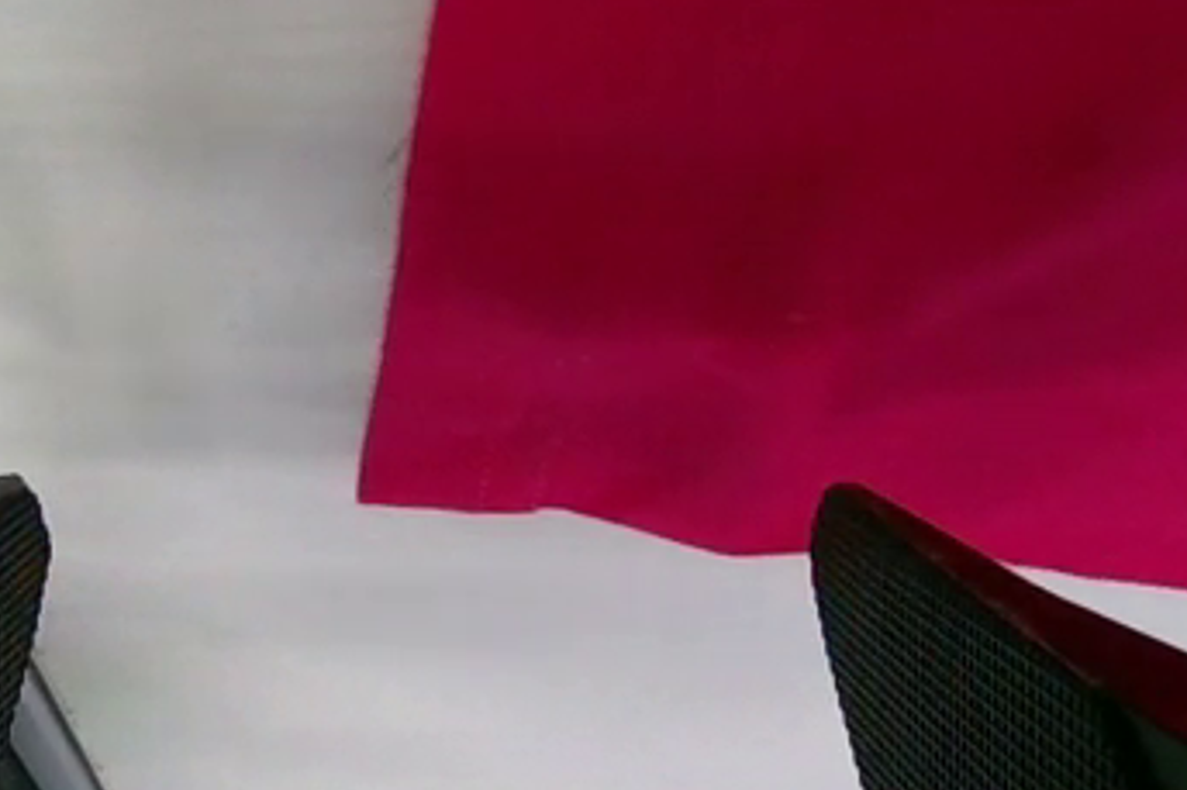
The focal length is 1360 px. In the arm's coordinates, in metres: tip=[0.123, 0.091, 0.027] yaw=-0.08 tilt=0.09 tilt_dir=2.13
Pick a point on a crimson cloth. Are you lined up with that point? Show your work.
Crimson cloth: at (985, 70)
Going straight down, the gripper lands at: (427, 397)
Offset right in the image ≈ 0.050 m
Offset up in the image ≈ 0.050 m
Image right, in the arm's axes = (cos(yaw), sin(yaw)) = (cos(-0.08), sin(-0.08)) = (0.997, -0.080)
Image up, in the arm's axes = (-sin(yaw), cos(yaw)) = (0.080, 0.997)
Move = offset right × image right + offset up × image up = 0.050 × (0.997, -0.080) + 0.050 × (0.080, 0.997) = (0.054, 0.046) m
Goal = tip + move = (0.123, 0.091) + (0.054, 0.046) = (0.177, 0.137) m
Distance to move = √(0.054² + 0.046²) = 0.071 m
Lined up (within 0.02 m)? 0.071 ≥ 0.02, so no
